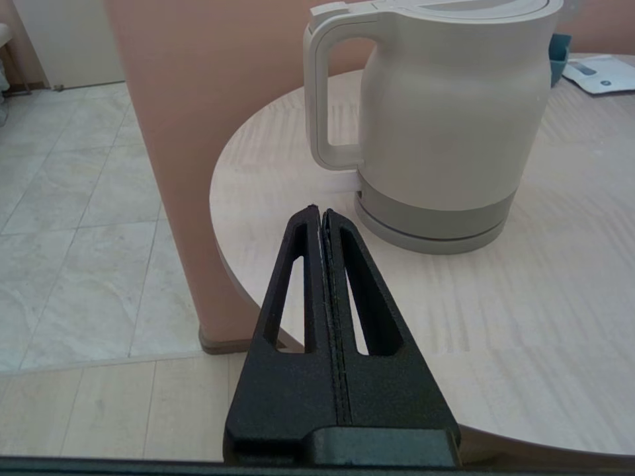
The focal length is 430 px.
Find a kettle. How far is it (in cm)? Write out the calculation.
Location: (441, 125)
Endpoints: (305, 127), (538, 127)
Size in pixels = 538 − 305 = 233 px
Real size ≈ 17.8 cm
Distance = focal length × real size ÷ size in pixels = 430 × 17.8 ÷ 233 = 32.8 cm
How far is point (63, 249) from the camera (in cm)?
155.5
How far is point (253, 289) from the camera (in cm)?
36.1
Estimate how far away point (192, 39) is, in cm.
66.4
